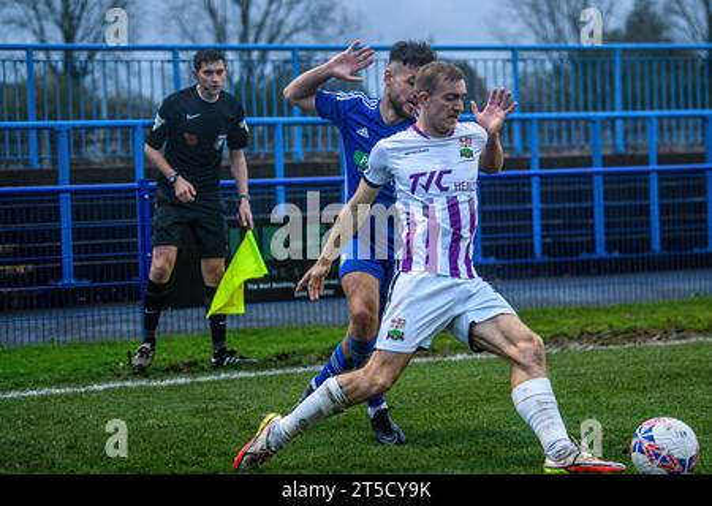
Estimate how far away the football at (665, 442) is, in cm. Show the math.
Edge pixels: (630, 446), (700, 446)
True size ≈ 31.2 cm
Size in pixels = 700 − 630 = 70 px
Focal length ≈ 1340 px
Depth = focal length × true size ÷ size in pixels = 1340 × 31.2 ÷ 70 = 597.3 cm
